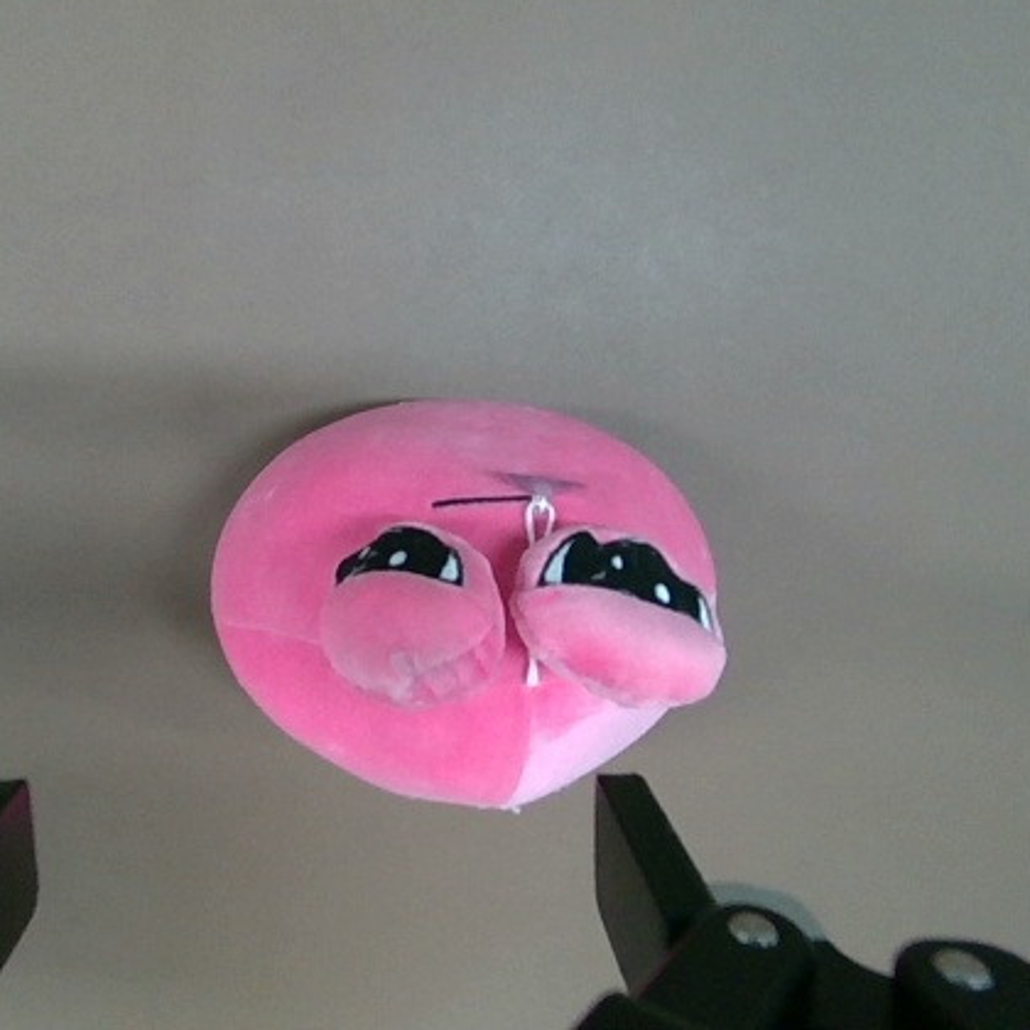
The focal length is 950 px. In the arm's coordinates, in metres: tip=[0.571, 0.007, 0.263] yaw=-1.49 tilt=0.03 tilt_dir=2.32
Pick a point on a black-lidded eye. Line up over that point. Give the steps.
Black-lidded eye: at (408, 550)
Going straight down, the gripper lands at: (340, 635)
Error right in the picture ~ 0.018 m
Error up in the picture ~ 0.018 m
Picture right, in the arm's axes = (cos(yaw), sin(yaw)) = (cos(-1.49), sin(-1.49)) = (0.081, -0.997)
Picture up, in the arm's axes = (-sin(yaw), cos(yaw)) = (0.997, 0.081)
Move = error right * picture right + error up * picture up = 0.018 * (0.081, -0.997) + 0.018 * (0.997, 0.081) = (0.019, -0.016) m
Goal = tip + move = (0.571, 0.007) + (0.019, -0.016) = (0.590, -0.009) m
Length of the move = sqrt(0.019**2 + (-0.016)**2) = 0.025 m
Lined up before the move (within 0.02 m)? 0.025 >= 0.02, so no
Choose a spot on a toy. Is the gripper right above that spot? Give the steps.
Toy: at (462, 594)
Going straight down, the gripper lands at: (340, 635)
Error right in the picture ~ 0.032 m
Error up in the picture ~ 0.010 m
Picture right, in the arm's axes = (cos(yaw), sin(yaw)) = (cos(-1.49), sin(-1.49)) = (0.081, -0.997)
Picture up, in the arm's axes = (-sin(yaw), cos(yaw)) = (0.997, 0.081)
Move = error right * picture right + error up * picture up = 0.032 * (0.081, -0.997) + 0.010 * (0.997, 0.081) = (0.013, -0.031) m
Goal = tip + move = (0.571, 0.007) + (0.013, -0.031) = (0.584, -0.024) m
Length of the move = sqrt(0.013**2 + (-0.031)**2) = 0.034 m
Lined up (within 0.02 m)? 0.034 >= 0.02, so no
